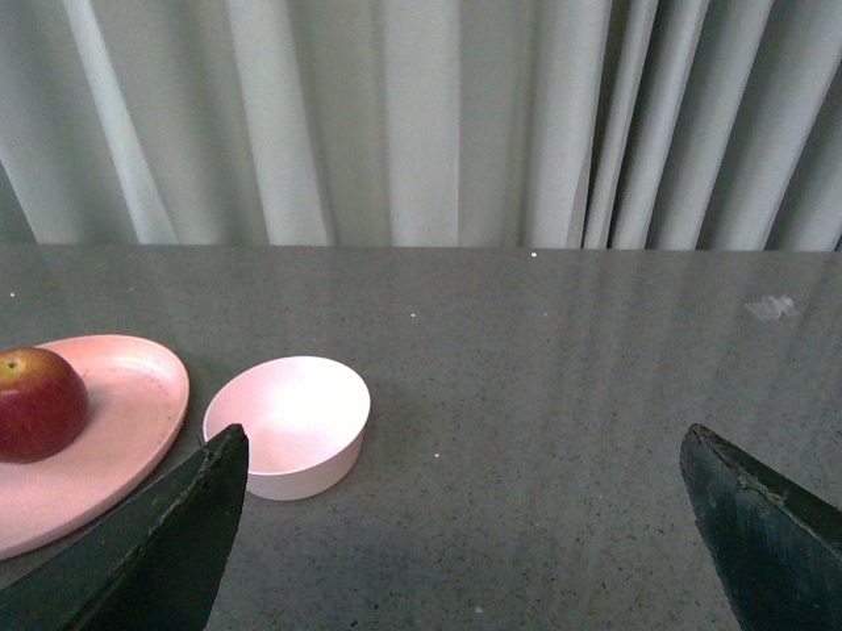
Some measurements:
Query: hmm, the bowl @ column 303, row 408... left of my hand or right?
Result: Left.
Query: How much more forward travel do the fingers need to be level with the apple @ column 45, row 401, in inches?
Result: 8.9in.
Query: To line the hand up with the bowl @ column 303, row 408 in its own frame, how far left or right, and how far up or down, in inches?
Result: Left 4.3in / down 8.5in.
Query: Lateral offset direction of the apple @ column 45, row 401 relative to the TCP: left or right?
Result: Left.
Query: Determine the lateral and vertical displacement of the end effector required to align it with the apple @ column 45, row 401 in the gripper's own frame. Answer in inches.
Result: Left 11.3in / down 6.9in.
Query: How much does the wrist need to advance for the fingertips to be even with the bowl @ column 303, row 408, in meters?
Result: 0.271m.
